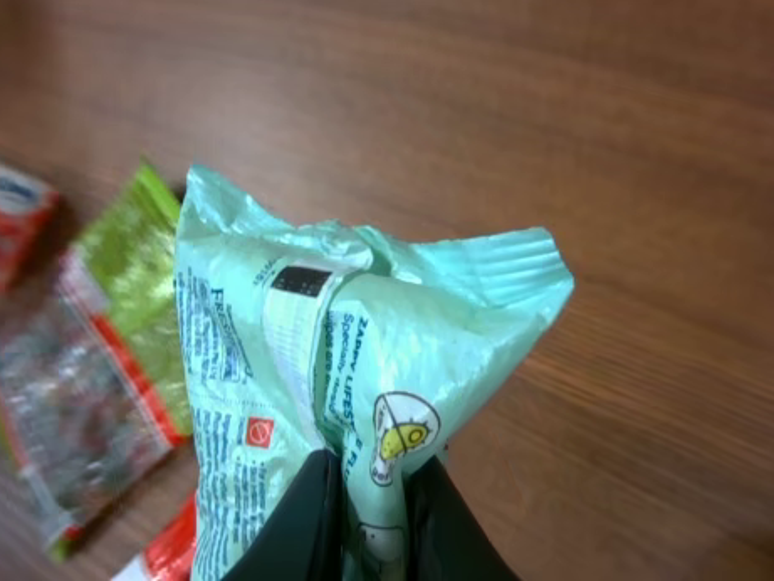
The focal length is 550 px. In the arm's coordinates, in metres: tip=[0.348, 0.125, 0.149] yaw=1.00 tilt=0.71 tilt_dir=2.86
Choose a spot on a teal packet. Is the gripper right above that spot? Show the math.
Teal packet: pixel (360, 331)
Going straight down, the gripper lands at: (374, 477)
Offset right in the picture ≈ 0.002 m
Offset up in the picture ≈ 0.024 m
Picture right, in the arm's axes = (cos(yaw), sin(yaw)) = (cos(1.00), sin(1.00)) = (0.540, 0.841)
Picture up, in the arm's axes = (-sin(yaw), cos(yaw)) = (-0.841, 0.540)
Move = offset right · picture right + offset up · picture up = 0.002 · (0.540, 0.841) + 0.024 · (-0.841, 0.540) = (-0.019, 0.015) m
New position = tip + move = (0.348, 0.125) + (-0.019, 0.015) = (0.329, 0.140) m
Distance to move = √((-0.019)² + 0.015²) = 0.024 m
Lined up (within 0.02 m)? 0.024 ≥ 0.02, so no
